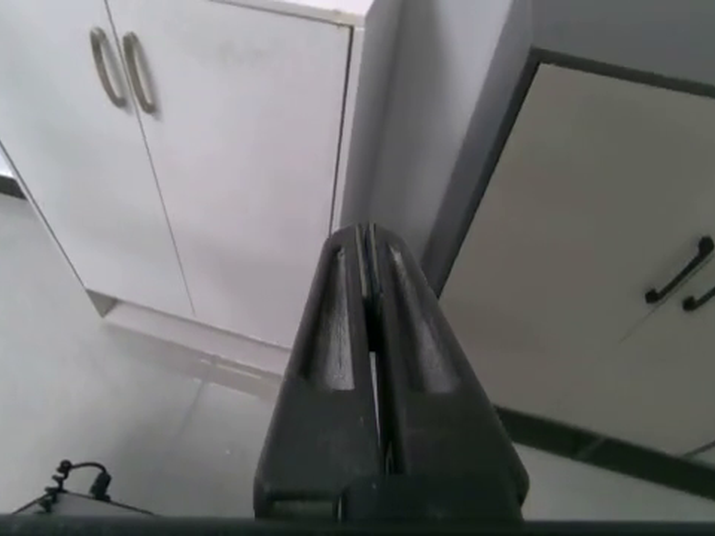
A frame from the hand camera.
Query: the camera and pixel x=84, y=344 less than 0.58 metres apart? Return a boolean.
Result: false
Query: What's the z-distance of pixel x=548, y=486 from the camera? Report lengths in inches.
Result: about 44.0 inches
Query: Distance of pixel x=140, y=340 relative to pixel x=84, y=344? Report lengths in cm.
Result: about 12.8 centimetres
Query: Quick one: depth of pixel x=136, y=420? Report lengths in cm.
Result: about 104.1 centimetres
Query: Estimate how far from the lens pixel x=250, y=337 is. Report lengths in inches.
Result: about 45.1 inches
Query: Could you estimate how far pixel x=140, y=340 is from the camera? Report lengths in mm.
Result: about 1117 millimetres
